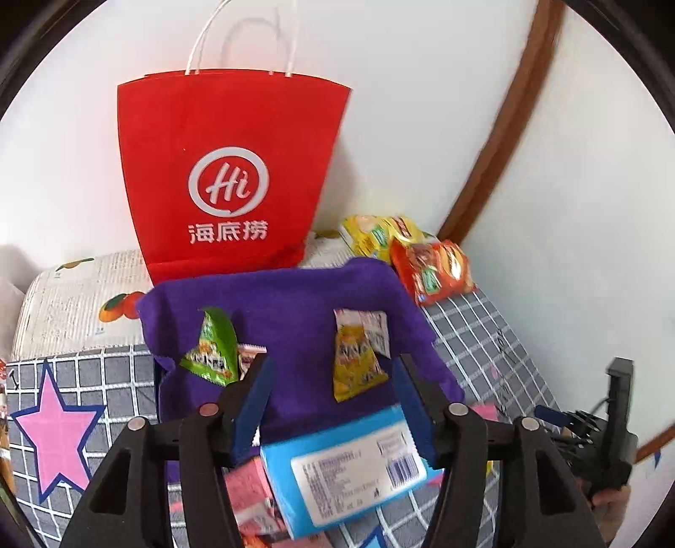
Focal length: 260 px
What distance separates the spot at (381, 439) from the camera (mm)?
about 200 millimetres
What distance separates the spot at (418, 197) from the camera (mm)?
about 547 millimetres
What distance separates the spot at (177, 261) from the camera (mm)?
about 279 millimetres
What distance separates the spot at (361, 197) from the camera (mm)?
about 480 millimetres
What distance separates the spot at (476, 377) from the camera (mm)?
about 339 millimetres
What distance separates the spot at (261, 458) from the camera (mm)?
about 177 millimetres
Estimate depth: the spot at (422, 480). I need it in mm.
about 182 millimetres
